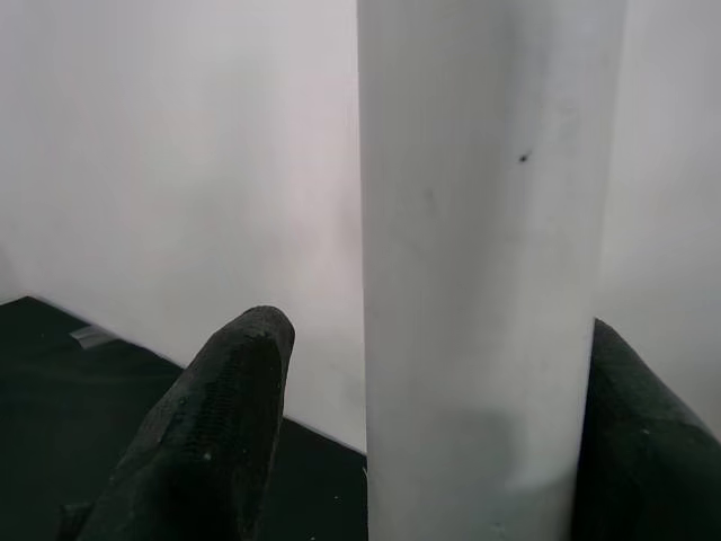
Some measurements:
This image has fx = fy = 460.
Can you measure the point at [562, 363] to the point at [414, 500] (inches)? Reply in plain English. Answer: Taking depth into account, the point at [562, 363] and the point at [414, 500] are 1.1 inches apart.
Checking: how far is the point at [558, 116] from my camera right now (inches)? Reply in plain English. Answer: The point at [558, 116] lies at roughly 2.2 inches from the camera.
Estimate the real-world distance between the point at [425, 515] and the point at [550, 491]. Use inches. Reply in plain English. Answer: The distance separating the point at [425, 515] and the point at [550, 491] is roughly 0.7 inches.
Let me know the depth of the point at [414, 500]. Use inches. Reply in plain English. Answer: The camera is separated from the point at [414, 500] by 2.6 inches.
